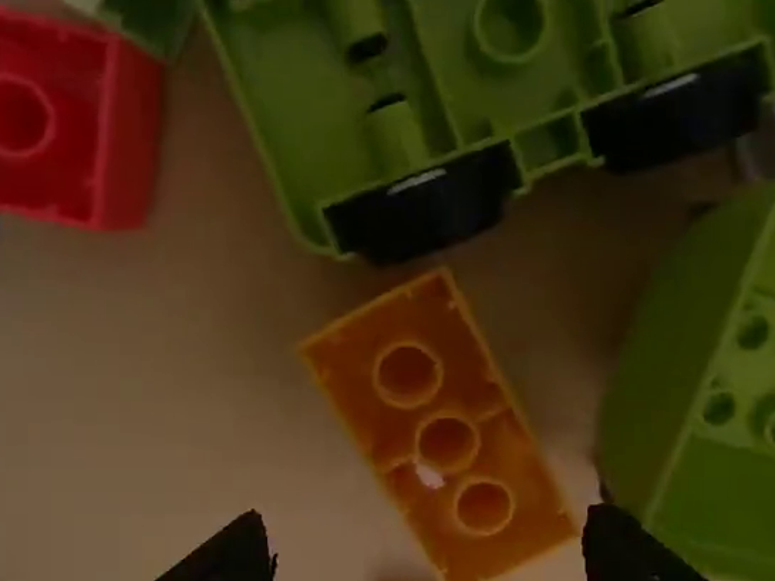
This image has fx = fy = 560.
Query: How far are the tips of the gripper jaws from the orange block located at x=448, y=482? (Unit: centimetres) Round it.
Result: The fingertips are 2cm from the orange block.
